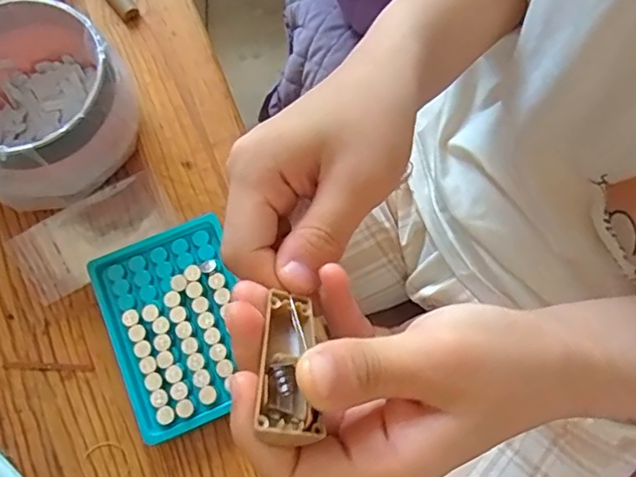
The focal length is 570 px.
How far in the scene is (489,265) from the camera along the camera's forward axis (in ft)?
1.275

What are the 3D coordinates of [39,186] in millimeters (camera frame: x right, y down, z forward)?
(-185, -34, 384)

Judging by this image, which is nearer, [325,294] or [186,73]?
[325,294]

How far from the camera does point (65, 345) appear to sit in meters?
0.401

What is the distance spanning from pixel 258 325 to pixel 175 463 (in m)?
0.244

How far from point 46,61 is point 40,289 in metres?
0.174

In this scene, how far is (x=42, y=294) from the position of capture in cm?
41.1

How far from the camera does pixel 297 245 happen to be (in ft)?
0.666

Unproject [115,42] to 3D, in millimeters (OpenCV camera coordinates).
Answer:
(-167, -162, 474)

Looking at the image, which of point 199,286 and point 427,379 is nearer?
point 427,379

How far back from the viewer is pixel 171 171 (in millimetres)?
442

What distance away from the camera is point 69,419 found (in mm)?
387

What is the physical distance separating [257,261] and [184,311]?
205mm

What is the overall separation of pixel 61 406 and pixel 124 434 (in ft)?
0.157

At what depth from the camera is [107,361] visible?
399 millimetres

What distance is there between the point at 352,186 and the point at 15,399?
12.26 inches

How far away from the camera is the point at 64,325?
1.333 ft

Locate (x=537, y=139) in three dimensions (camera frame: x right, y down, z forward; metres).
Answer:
(0.119, -0.054, 0.310)

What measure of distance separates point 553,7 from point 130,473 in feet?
1.205

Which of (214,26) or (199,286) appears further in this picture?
(214,26)

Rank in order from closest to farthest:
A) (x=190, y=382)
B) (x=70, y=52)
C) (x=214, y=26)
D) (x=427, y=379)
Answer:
(x=427, y=379) → (x=190, y=382) → (x=70, y=52) → (x=214, y=26)

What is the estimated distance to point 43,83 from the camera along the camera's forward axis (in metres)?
0.440

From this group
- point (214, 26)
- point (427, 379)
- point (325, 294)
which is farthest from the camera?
point (214, 26)
